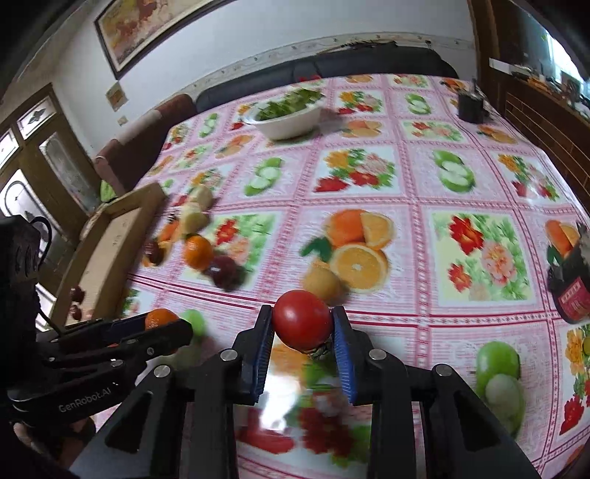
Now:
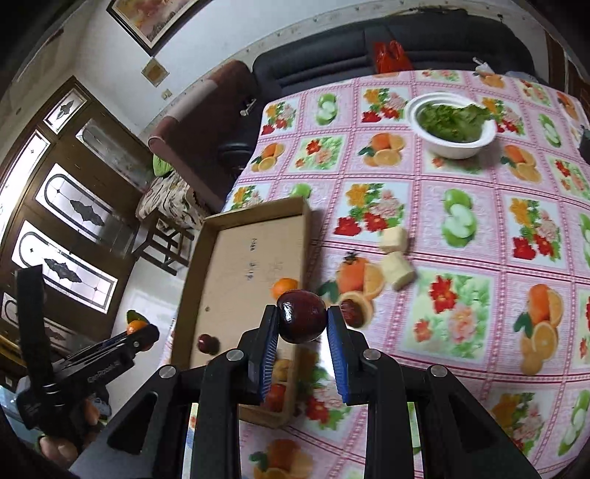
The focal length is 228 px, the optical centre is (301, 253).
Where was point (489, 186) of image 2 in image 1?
[307, 148]
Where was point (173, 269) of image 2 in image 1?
hidden
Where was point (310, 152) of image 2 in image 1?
[186, 158]
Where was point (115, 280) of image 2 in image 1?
[55, 300]
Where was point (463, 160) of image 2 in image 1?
[295, 138]
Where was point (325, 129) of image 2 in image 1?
[202, 140]
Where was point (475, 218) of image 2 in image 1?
[280, 172]
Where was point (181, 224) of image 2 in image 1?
hidden
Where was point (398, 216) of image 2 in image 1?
[215, 185]
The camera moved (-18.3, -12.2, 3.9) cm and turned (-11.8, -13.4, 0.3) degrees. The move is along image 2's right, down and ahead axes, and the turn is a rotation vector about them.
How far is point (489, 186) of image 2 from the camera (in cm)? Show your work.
Same point in image 1: (307, 148)
Lens distortion: too large to triangulate
Depth ~ 22.5 cm
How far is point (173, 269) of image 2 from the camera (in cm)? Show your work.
Same point in image 1: hidden, so can't triangulate
Depth ~ 179.4 cm
